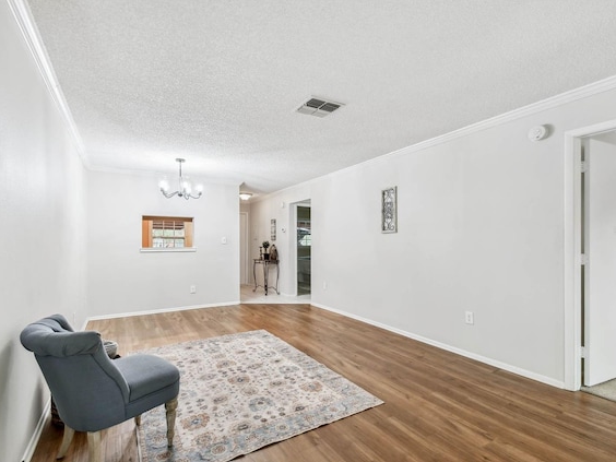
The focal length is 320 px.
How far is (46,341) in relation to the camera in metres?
1.43

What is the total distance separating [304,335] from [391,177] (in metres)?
2.44

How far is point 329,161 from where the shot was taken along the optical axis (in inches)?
186

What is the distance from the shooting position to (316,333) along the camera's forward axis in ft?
13.8

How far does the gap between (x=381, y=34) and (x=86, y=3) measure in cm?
156

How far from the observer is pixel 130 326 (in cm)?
459

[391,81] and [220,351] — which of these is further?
[220,351]

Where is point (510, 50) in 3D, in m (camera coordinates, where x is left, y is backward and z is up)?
(-1.30, -2.03, 1.15)

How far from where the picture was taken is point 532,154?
113 inches

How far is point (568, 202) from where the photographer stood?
2.64m

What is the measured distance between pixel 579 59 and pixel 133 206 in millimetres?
5751

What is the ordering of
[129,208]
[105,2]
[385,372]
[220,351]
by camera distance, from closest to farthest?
[105,2], [385,372], [220,351], [129,208]

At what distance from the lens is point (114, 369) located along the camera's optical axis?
5.28 ft

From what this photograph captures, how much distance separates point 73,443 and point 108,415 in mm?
729

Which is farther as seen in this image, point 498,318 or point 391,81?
point 498,318

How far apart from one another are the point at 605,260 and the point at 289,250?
16.4 feet

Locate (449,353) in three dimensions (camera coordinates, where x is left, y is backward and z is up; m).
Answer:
(-1.55, -3.48, -1.34)

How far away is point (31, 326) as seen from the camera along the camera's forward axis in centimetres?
161

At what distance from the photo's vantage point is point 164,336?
161 inches

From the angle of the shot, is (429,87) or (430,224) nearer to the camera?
(429,87)

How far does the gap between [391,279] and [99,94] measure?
150 inches

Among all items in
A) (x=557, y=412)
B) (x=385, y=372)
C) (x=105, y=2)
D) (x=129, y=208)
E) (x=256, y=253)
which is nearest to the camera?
(x=105, y=2)

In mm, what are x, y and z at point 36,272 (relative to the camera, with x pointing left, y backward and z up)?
(1744, -1999, -267)
